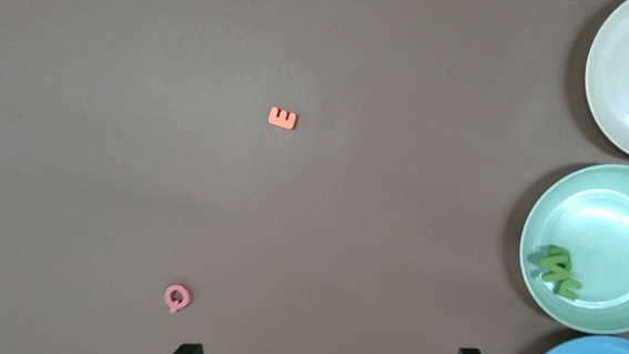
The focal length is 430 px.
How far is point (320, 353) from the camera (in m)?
0.555
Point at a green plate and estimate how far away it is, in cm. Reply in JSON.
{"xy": [619, 225], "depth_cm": 50.8}
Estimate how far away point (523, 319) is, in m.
0.531
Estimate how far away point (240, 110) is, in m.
0.533
